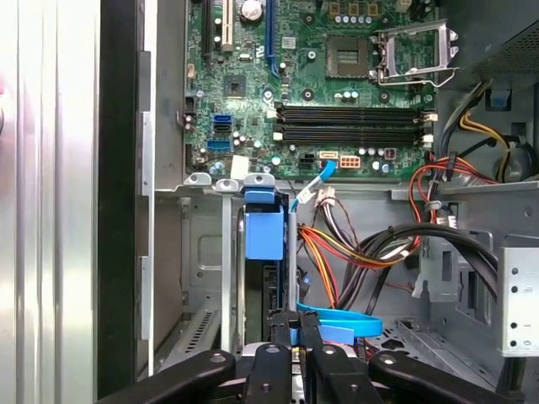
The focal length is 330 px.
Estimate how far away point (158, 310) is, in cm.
24.5
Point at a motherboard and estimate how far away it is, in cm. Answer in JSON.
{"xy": [296, 86], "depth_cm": 32.4}
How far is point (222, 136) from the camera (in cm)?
32.4
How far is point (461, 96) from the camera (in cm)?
33.5
